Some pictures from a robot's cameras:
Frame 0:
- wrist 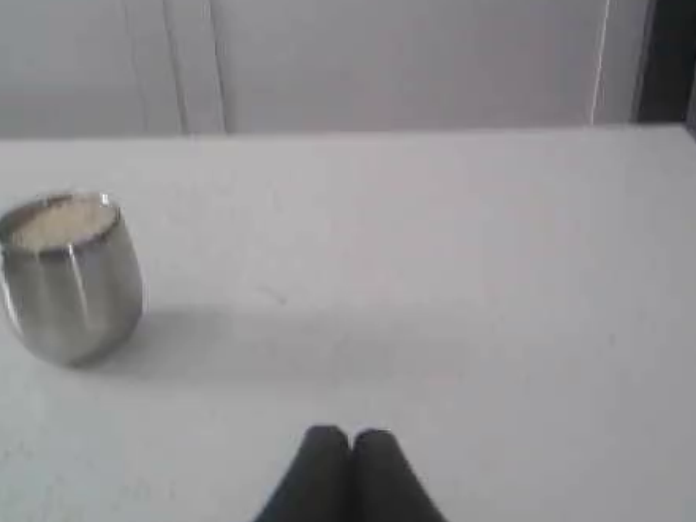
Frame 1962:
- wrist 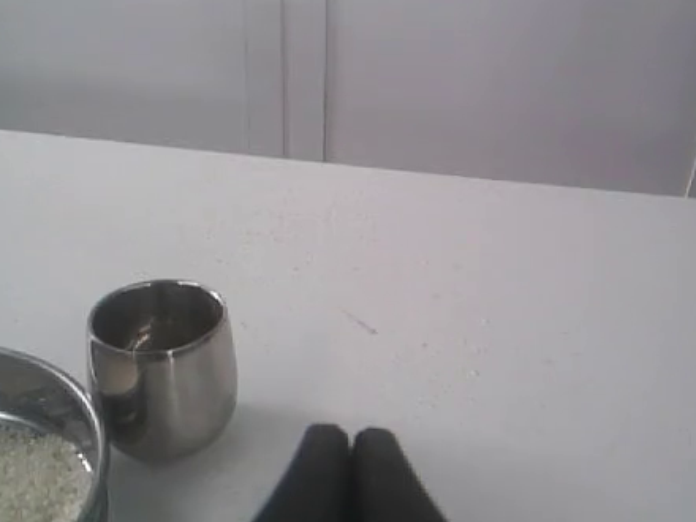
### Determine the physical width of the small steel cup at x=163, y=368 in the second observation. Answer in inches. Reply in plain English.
It measures about 3.1 inches.

